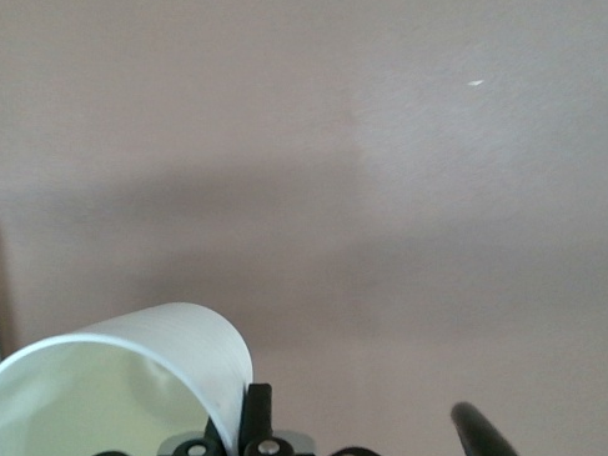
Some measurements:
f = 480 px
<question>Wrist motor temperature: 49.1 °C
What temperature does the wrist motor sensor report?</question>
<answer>The wrist motor sensor reports 49.1 °C.</answer>
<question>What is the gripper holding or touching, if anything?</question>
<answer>A white cup-like object</answer>
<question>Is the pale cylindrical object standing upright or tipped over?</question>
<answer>It is tipped over on its side, with its open end facing the camera.</answer>
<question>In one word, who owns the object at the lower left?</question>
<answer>Unknown</answer>
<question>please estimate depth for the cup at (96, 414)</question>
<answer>The cup at (96, 414) is at a depth of 0.172m.</answer>
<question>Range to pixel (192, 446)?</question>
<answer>Judging by eye, pixel (192, 446) is 0.116m from the camera.</answer>
